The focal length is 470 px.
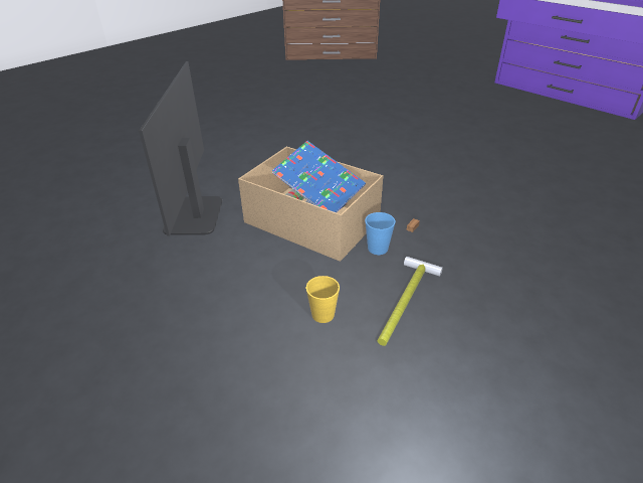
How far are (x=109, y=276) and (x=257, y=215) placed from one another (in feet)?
1.58

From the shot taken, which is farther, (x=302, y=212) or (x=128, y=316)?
(x=302, y=212)

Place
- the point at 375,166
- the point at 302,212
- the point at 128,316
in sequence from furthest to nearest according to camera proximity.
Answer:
the point at 375,166
the point at 302,212
the point at 128,316

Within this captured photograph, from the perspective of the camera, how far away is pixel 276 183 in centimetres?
168.9

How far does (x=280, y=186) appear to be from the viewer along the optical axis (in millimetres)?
1718

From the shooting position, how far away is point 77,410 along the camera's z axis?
3.459 ft

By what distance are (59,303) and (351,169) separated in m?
0.95

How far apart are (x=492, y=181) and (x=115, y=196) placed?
1410 millimetres

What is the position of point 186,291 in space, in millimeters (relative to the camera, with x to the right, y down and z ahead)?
(-384, 141, 1347)

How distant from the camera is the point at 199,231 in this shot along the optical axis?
5.086 feet

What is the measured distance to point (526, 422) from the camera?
102.1 centimetres

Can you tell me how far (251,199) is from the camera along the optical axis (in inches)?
59.83

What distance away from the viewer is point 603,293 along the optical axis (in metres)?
1.32

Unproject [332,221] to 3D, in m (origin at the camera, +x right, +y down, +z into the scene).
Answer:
(0.031, -0.057, 1.371)

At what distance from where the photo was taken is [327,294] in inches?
49.89

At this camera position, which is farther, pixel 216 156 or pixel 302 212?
pixel 216 156

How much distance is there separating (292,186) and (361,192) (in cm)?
26.1

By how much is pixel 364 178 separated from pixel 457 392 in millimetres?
745

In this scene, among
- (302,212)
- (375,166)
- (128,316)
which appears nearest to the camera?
(128,316)

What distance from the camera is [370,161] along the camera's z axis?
6.330ft

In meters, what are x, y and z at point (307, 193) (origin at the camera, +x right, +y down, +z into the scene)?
(-0.041, -0.145, 1.441)

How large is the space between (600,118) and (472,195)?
1.01m
